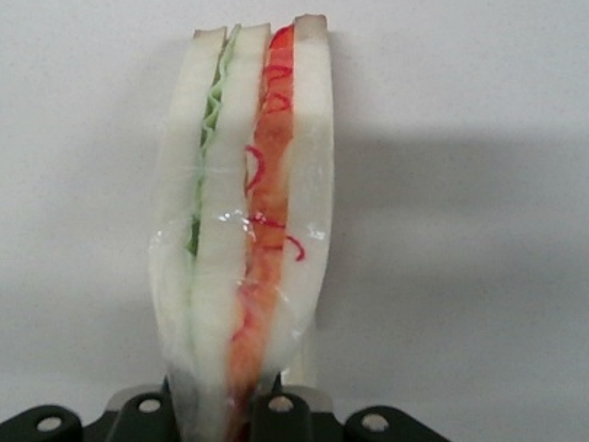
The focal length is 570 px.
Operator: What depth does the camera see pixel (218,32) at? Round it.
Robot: ~19 cm
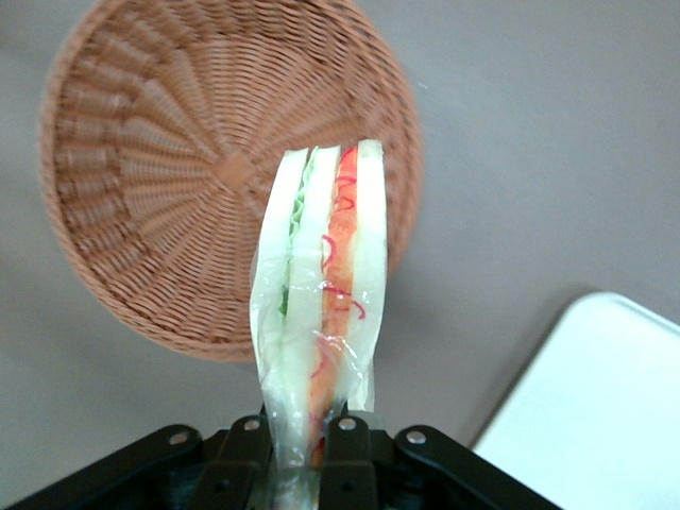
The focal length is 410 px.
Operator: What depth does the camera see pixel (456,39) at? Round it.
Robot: ~32 cm
